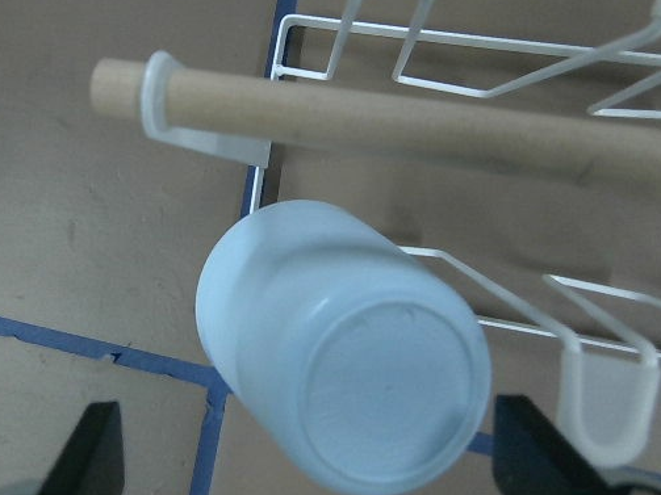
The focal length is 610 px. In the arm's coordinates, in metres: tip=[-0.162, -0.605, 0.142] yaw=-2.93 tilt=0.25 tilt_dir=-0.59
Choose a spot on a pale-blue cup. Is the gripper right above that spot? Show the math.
Pale-blue cup: pixel (342, 349)
Going straight down, the gripper lands at: (305, 417)
Gap right in the picture ~ 0.012 m
Gap up in the picture ~ 0.021 m
Picture right, in the arm's axes = (cos(yaw), sin(yaw)) = (cos(-2.93), sin(-2.93)) = (-0.978, -0.210)
Picture up, in the arm's axes = (-sin(yaw), cos(yaw)) = (0.210, -0.978)
Move = gap right * picture right + gap up * picture up = 0.012 * (-0.978, -0.210) + 0.021 * (0.210, -0.978) = (-0.007, -0.023) m
Target = tip + move = (-0.162, -0.605) + (-0.007, -0.023) = (-0.169, -0.628) m
Distance to move = sqrt((-0.007)**2 + (-0.023)**2) = 0.024 m
Lined up (within 0.02 m)? 0.024 >= 0.02, so no
